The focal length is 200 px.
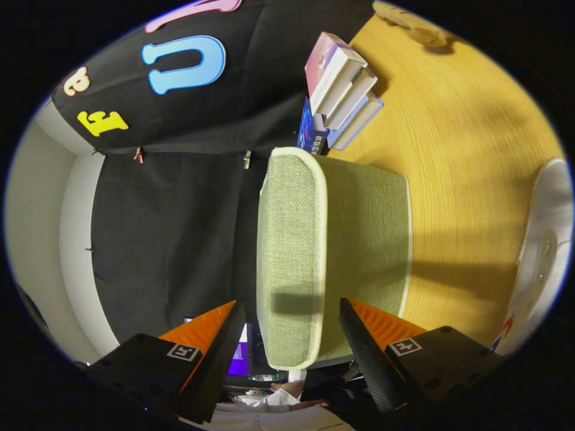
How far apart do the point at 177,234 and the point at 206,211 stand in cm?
21.8

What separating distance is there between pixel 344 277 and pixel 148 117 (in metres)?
1.069

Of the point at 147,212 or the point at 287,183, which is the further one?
the point at 147,212

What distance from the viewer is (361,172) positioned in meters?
0.215

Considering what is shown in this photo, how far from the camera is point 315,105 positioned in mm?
299

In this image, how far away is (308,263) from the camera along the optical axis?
15.8cm

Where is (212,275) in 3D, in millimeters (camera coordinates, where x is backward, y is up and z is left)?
(-915, -346, 385)

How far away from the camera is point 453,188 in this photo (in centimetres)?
15.7

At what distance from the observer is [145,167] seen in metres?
0.956

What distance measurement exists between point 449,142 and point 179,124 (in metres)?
1.034

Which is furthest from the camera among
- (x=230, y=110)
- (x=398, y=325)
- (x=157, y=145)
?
(x=157, y=145)

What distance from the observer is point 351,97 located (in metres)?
0.256

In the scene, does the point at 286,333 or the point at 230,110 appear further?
the point at 230,110

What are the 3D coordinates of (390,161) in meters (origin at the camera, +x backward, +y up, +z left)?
(-0.264, 0.097, -0.157)

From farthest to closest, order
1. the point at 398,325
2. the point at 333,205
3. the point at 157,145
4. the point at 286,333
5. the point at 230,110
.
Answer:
the point at 157,145
the point at 230,110
the point at 333,205
the point at 286,333
the point at 398,325

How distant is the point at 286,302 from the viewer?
15.4cm

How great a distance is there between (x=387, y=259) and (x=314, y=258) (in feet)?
0.361

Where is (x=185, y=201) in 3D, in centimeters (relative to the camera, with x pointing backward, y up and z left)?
(-95.4, 9.1, 54.7)

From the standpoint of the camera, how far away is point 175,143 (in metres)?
0.922

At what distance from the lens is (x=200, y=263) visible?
0.917 metres

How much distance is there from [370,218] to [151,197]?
3.770 ft

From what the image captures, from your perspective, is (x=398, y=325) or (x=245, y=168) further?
(x=245, y=168)

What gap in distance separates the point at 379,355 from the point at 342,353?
0.165 metres
